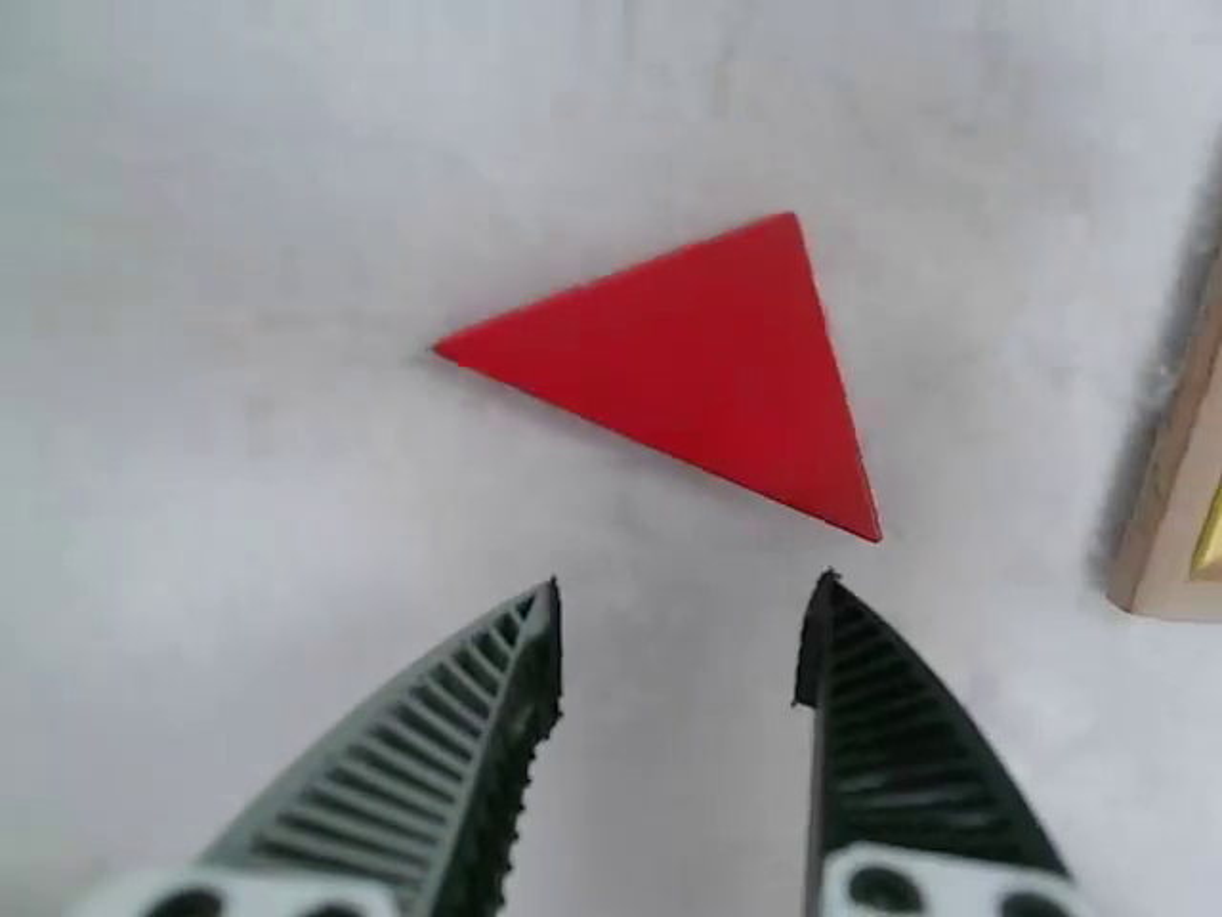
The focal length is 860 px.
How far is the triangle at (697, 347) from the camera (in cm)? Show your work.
Actual span ≈ 4.4 cm
Edges: (655, 448), (752, 221)
Apparent span = √((752 - 655)² + (448 - 221)²) = 247 px
Distance = focal length × actual span / apparent span = 860 × 4.4 / 247 = 15.3 cm
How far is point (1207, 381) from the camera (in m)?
0.163
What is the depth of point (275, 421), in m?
0.167
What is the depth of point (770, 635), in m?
0.182
